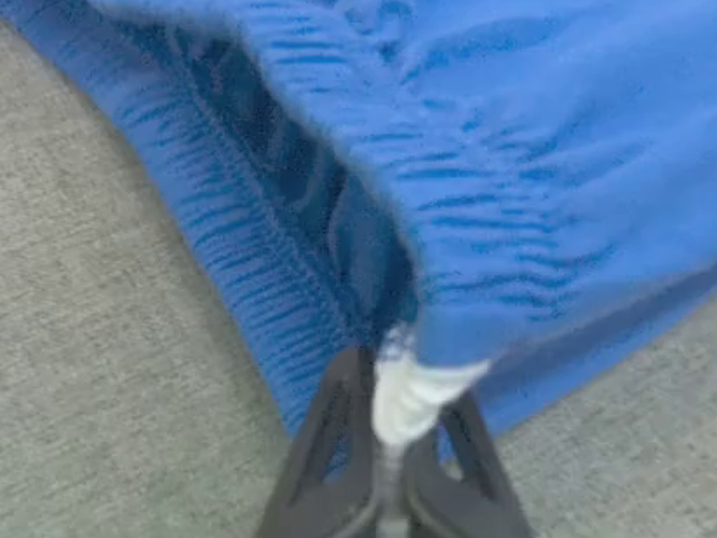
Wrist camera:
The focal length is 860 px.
nearest pick (the point at (211, 115), the point at (286, 394)) - the point at (286, 394)
the point at (115, 390) observed depth - 5.2 inches
spatial distance the point at (214, 305) to the point at (286, 394) - 0.9 inches
the point at (611, 98) to the point at (171, 380) dist - 3.5 inches
the point at (115, 390) distance from the point at (89, 498) - 0.7 inches
lens-to-point at (611, 98) distance - 5.9 inches
the point at (89, 498) observed depth - 4.8 inches
